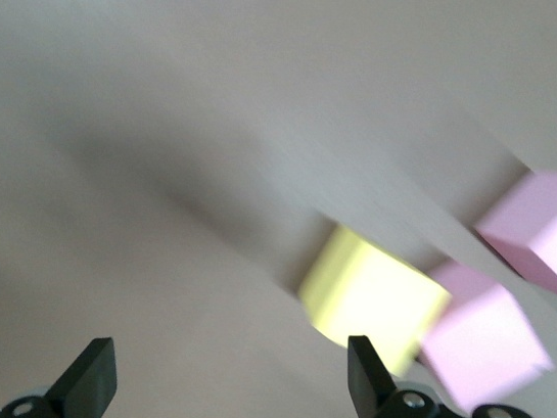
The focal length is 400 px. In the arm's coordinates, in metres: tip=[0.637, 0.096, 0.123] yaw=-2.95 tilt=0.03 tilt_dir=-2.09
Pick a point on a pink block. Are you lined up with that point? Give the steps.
Pink block: at (535, 226)
Going straight down, the gripper lands at: (239, 263)
Gap right in the picture ≈ 0.189 m
Gap up in the picture ≈ 0.031 m
Picture right, in the arm's axes = (cos(yaw), sin(yaw)) = (cos(-2.95), sin(-2.95)) = (-0.982, -0.190)
Picture up, in the arm's axes = (-sin(yaw), cos(yaw)) = (0.190, -0.982)
Move = gap right · picture right + gap up · picture up = 0.189 · (-0.982, -0.190) + 0.031 · (0.190, -0.982) = (-0.180, -0.066) m
New position = tip + move = (0.637, 0.096) + (-0.180, -0.066) = (0.457, 0.030) m
Length of the move = √((-0.180)² + (-0.066)²) = 0.192 m
Lined up (within 0.02 m)? 0.192 ≥ 0.02, so no
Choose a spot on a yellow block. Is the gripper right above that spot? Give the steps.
Yellow block: at (357, 292)
Going straight down, the gripper lands at: (239, 263)
Gap right in the picture ≈ 0.074 m
Gap up in the picture ≈ -0.007 m
Picture right, in the arm's axes = (cos(yaw), sin(yaw)) = (cos(-2.95), sin(-2.95)) = (-0.982, -0.190)
Picture up, in the arm's axes = (-sin(yaw), cos(yaw)) = (0.190, -0.982)
Move = gap right · picture right + gap up · picture up = 0.074 · (-0.982, -0.190) + (-0.007) · (0.190, -0.982) = (-0.074, -0.007) m
New position = tip + move = (0.637, 0.096) + (-0.074, -0.007) = (0.563, 0.089) m
Length of the move = √((-0.074)² + (-0.007)²) = 0.074 m
Lined up (within 0.02 m)? 0.074 ≥ 0.02, so no
